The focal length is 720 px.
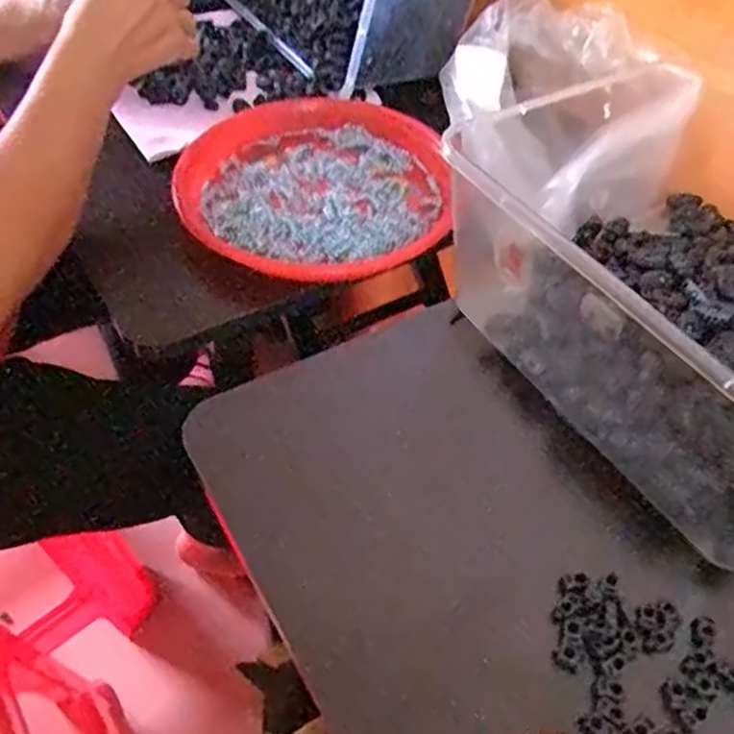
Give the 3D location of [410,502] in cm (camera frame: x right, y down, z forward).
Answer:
(3.3, 10.3, 54.0)

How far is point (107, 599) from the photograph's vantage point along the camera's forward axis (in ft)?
3.35

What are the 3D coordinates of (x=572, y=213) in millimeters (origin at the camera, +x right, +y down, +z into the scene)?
(164, -122, 572)

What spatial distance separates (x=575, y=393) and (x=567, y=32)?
38.0 centimetres

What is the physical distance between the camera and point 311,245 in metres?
0.58

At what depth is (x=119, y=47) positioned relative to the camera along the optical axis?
1.895 feet

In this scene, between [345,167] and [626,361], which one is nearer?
[626,361]

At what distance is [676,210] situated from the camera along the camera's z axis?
608 mm

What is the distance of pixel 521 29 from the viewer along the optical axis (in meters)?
0.68

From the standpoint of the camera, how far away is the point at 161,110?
28.22 inches

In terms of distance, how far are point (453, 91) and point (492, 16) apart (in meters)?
0.08

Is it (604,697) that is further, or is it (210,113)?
(210,113)

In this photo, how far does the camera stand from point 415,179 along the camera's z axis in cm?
64.6

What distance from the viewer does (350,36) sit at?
27.06 inches

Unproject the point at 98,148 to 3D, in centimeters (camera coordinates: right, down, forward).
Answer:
(-22.7, -18.5, 60.6)

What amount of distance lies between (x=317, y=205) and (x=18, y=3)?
0.42 meters

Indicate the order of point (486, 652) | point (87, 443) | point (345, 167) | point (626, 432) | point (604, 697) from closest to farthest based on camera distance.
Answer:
1. point (604, 697)
2. point (626, 432)
3. point (486, 652)
4. point (345, 167)
5. point (87, 443)

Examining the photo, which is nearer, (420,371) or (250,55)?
(420,371)

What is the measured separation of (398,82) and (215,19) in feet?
0.89

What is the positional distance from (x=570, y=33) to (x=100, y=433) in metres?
0.60

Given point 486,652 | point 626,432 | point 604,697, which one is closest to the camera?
point 604,697

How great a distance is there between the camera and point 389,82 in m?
0.73

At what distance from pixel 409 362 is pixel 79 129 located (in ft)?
1.07
